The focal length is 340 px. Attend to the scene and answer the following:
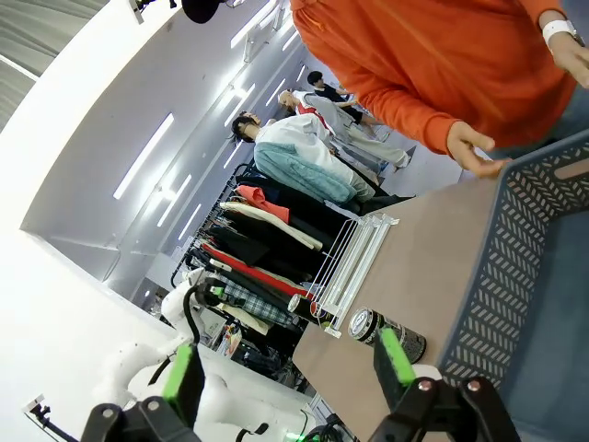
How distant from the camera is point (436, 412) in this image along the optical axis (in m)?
0.082

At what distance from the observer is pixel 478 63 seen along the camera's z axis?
0.384 m

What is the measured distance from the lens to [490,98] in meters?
0.423

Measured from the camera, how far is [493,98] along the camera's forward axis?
41.9 cm

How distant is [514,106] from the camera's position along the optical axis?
41.5 centimetres

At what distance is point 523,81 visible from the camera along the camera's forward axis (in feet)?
1.246

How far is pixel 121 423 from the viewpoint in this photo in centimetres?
7.4
